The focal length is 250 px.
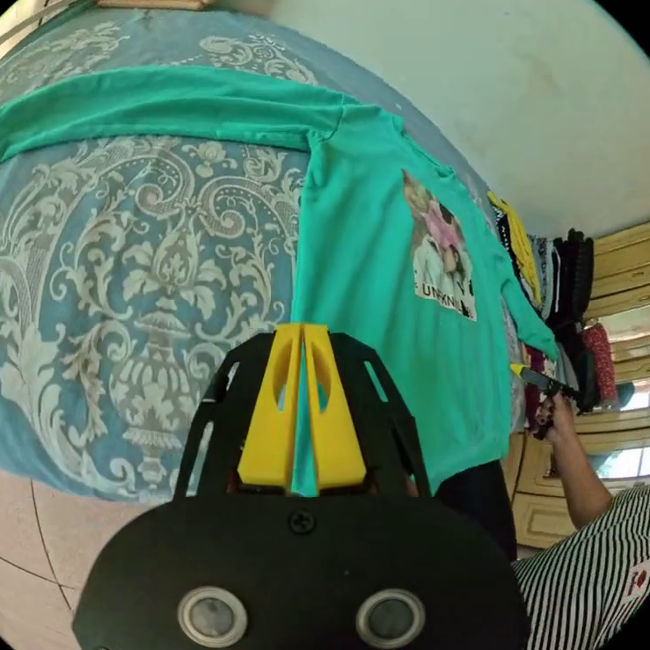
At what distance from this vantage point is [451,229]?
0.525 metres

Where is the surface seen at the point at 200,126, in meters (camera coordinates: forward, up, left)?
(0.218, 0.244, 0.142)

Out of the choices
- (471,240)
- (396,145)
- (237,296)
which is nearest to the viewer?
(237,296)

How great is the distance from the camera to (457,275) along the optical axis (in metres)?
0.486

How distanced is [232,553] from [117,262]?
0.746 feet

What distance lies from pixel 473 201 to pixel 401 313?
617 millimetres

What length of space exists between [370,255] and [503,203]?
997 millimetres

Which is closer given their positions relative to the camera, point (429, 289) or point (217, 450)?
point (217, 450)

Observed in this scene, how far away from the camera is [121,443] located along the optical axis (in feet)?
0.446

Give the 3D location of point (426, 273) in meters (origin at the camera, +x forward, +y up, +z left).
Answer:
(0.408, 0.089, -0.176)

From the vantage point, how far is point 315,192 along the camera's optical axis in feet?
0.960

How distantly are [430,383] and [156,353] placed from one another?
35.7cm

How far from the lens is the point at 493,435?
18.30 inches

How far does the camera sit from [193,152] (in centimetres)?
21.6

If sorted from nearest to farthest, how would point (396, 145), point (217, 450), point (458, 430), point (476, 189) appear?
point (217, 450), point (458, 430), point (396, 145), point (476, 189)

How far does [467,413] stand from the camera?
40.2 centimetres

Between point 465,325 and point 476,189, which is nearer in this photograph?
point 465,325

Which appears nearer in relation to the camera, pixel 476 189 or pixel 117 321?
pixel 117 321

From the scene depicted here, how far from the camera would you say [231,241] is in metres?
0.228

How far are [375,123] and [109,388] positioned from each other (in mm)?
640

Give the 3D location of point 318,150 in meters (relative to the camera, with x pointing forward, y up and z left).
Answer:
(0.293, 0.239, 0.004)

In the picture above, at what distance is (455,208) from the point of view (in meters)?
0.573

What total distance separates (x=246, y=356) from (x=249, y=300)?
142 millimetres
